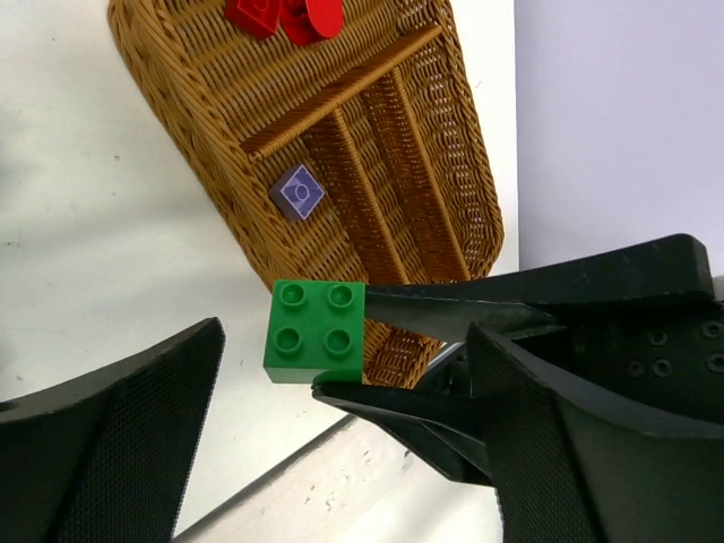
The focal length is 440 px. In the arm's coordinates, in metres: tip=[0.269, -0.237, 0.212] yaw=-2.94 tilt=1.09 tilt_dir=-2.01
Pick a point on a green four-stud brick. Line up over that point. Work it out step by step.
Green four-stud brick: at (316, 330)
Going straight down, the gripper lands at: (333, 324)
Offset right in the image ~ -0.006 m
Offset up in the image ~ -0.002 m
Image right, in the arm's axes = (cos(yaw), sin(yaw)) = (cos(-2.94), sin(-2.94)) = (-0.980, -0.200)
Image up, in the arm's axes = (-sin(yaw), cos(yaw)) = (0.200, -0.980)
Move = offset right * image right + offset up * image up = -0.006 * (-0.980, -0.200) + (-0.002) * (0.200, -0.980) = (0.005, 0.003) m
Goal = tip + move = (0.269, -0.237) + (0.005, 0.003) = (0.274, -0.234) m
Distance to move = sqrt(0.005**2 + 0.003**2) = 0.006 m
Already lined up (within 0.02 m)? 0.006 < 0.02, so yes
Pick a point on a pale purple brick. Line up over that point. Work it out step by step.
Pale purple brick: at (298, 194)
Going straight down, the gripper lands at: (333, 324)
Offset right in the image ~ 0.129 m (measured parallel to the ground, though from here the point appears left of the landing spot)
Offset up in the image ~ 0.062 m
Image right, in the arm's axes = (cos(yaw), sin(yaw)) = (cos(-2.94), sin(-2.94)) = (-0.980, -0.200)
Image up, in the arm's axes = (-sin(yaw), cos(yaw)) = (0.200, -0.980)
Move = offset right * image right + offset up * image up = 0.129 * (-0.980, -0.200) + 0.062 * (0.200, -0.980) = (-0.114, -0.087) m
Goal = tip + move = (0.269, -0.237) + (-0.114, -0.087) = (0.155, -0.324) m
Distance to move = sqrt((-0.114)**2 + (-0.087)**2) = 0.143 m
Already lined up (within 0.02 m)? 0.143 >= 0.02, so no
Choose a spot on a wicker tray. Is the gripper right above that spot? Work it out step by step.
Wicker tray: at (373, 136)
Going straight down, the gripper lands at: (333, 324)
Offset right in the image ~ 0.236 m
Offset up in the image ~ 0.127 m
Image right, in the arm's axes = (cos(yaw), sin(yaw)) = (cos(-2.94), sin(-2.94)) = (-0.980, -0.200)
Image up, in the arm's axes = (-sin(yaw), cos(yaw)) = (0.200, -0.980)
Move = offset right * image right + offset up * image up = 0.236 * (-0.980, -0.200) + 0.127 * (0.200, -0.980) = (-0.206, -0.172) m
Goal = tip + move = (0.269, -0.237) + (-0.206, -0.172) = (0.063, -0.409) m
Distance to move = sqrt((-0.206)**2 + (-0.172)**2) = 0.268 m
Lined up (within 0.02 m)? 0.268 >= 0.02, so no
